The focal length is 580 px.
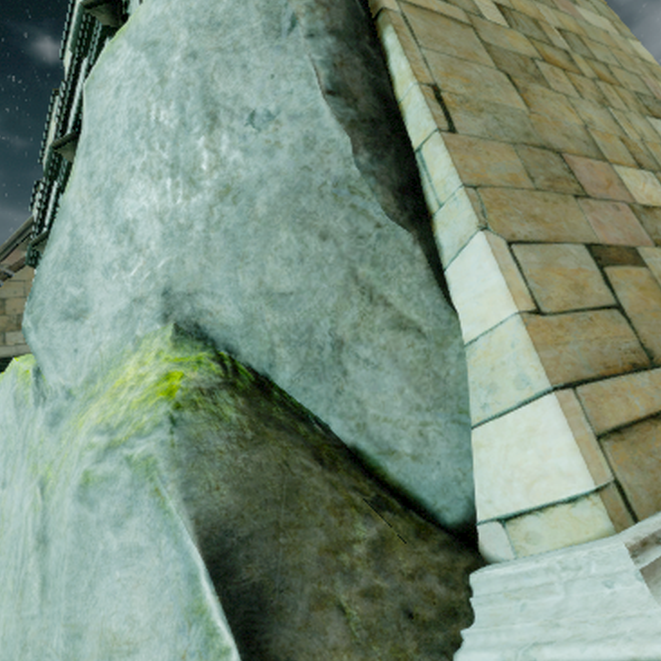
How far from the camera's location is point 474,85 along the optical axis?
2.98 m

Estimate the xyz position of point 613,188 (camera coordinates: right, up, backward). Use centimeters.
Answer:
(166, 83, -311)

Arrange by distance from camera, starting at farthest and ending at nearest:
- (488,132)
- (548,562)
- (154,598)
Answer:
(488,132) → (154,598) → (548,562)

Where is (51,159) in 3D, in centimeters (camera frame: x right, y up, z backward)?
(-497, 316, -1096)

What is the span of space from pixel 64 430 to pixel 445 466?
1.74m

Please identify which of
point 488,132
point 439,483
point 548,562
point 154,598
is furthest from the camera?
point 488,132

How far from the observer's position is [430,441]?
96.1 inches

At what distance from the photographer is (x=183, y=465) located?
2.19 m

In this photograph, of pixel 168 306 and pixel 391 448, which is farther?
pixel 168 306

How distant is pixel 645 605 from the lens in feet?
4.91

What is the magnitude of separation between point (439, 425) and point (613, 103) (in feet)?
9.89

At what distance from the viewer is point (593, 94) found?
12.4 ft

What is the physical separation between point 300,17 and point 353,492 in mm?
2322

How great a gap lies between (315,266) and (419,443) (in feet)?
2.93

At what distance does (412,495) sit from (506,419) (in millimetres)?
525

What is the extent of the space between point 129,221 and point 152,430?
1.36 metres

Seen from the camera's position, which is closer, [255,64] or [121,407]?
[121,407]

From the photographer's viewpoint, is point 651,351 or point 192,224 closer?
point 651,351

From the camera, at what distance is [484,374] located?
231 centimetres

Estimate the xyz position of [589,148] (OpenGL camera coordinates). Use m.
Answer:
(1.60, 1.11, -3.25)

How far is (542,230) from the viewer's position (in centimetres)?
253

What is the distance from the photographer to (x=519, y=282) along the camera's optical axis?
2.25 metres

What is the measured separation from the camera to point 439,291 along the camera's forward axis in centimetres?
247
